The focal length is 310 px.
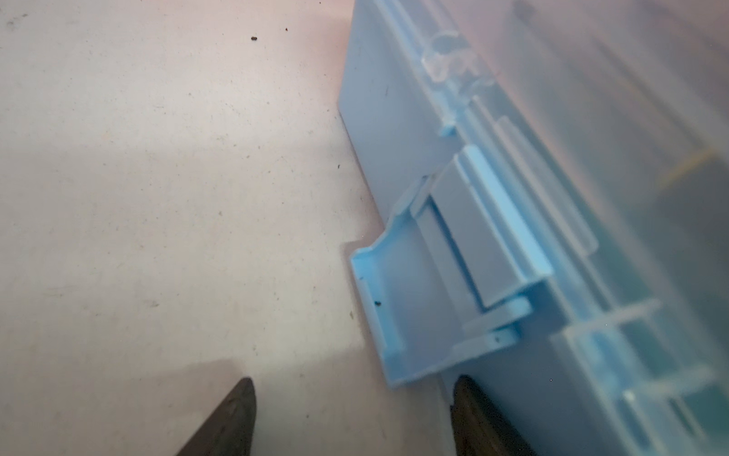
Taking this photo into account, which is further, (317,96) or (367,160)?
(317,96)

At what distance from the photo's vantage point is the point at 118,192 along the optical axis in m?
0.12

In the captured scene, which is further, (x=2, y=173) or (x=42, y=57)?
(x=42, y=57)

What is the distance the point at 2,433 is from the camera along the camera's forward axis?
80 mm

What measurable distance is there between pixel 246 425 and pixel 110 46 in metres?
0.19

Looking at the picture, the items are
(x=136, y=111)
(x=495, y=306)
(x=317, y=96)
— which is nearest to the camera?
(x=495, y=306)

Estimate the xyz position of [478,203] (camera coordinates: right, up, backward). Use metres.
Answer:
(0.027, 0.005, -0.073)

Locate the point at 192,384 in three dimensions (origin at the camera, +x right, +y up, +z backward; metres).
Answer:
(-0.055, -0.047, -0.097)

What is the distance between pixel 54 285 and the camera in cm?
9.9

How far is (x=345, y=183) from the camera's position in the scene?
0.15 meters

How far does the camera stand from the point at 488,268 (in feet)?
0.24

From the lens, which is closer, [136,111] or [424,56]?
[424,56]

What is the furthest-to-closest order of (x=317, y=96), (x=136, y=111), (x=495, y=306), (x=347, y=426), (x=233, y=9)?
(x=233, y=9) > (x=317, y=96) > (x=136, y=111) > (x=347, y=426) > (x=495, y=306)

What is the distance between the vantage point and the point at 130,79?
5.87 inches

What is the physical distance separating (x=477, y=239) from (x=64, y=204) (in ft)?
0.48

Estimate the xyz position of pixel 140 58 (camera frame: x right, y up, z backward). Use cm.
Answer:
(-12.0, 8.4, -15.7)

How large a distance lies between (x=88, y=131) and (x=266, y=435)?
0.14 metres

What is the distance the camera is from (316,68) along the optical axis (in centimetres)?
19.2

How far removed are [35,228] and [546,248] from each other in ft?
0.53

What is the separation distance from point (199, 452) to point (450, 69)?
10.6 centimetres

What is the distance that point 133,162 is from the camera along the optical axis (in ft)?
0.42

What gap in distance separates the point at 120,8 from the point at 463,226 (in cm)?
23.0

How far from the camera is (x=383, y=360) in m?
0.11
